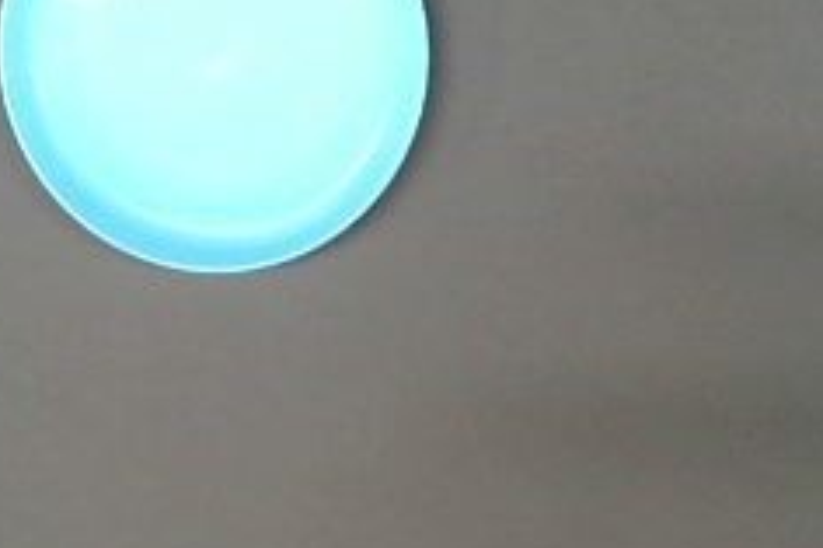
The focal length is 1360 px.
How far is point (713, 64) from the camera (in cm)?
57.4
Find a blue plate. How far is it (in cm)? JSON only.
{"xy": [210, 22], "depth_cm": 58.0}
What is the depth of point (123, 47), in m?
0.59
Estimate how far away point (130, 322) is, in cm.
62.1
